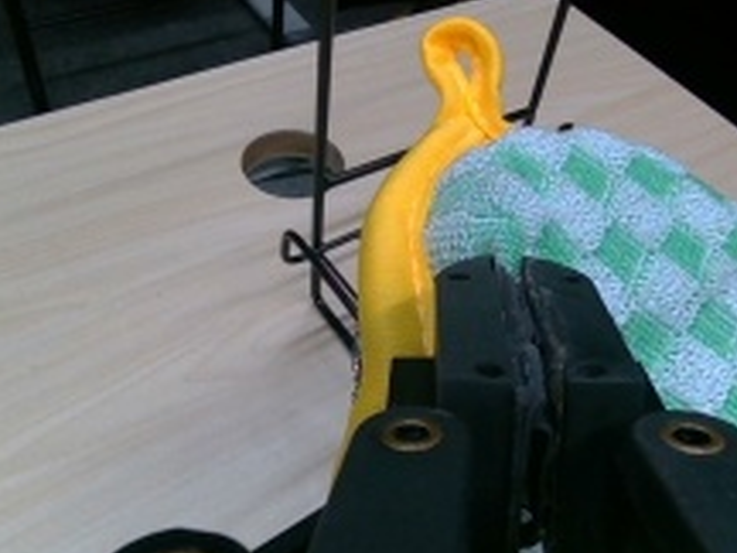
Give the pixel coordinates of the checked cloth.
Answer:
(673, 274)

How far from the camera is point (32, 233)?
0.327 meters

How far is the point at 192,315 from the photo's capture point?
0.306 m

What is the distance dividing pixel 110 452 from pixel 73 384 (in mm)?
33

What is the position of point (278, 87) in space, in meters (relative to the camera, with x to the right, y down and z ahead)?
(-0.047, -0.102, 0.408)

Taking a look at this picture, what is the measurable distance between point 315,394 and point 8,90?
1.276 meters

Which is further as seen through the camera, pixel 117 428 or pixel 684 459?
pixel 117 428

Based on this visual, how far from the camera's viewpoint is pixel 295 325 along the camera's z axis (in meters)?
0.307

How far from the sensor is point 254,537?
25.1 centimetres

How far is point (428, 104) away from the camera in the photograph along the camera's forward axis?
41.0cm

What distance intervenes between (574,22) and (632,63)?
0.052m

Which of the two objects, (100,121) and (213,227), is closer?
(213,227)

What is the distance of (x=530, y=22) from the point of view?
0.477 m

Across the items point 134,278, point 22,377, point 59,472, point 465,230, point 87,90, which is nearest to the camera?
point 465,230

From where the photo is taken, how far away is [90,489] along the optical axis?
0.258 meters

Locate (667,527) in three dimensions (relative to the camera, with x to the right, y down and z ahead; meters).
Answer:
(0.026, 0.022, 0.062)

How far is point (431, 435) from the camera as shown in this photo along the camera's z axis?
7.3cm
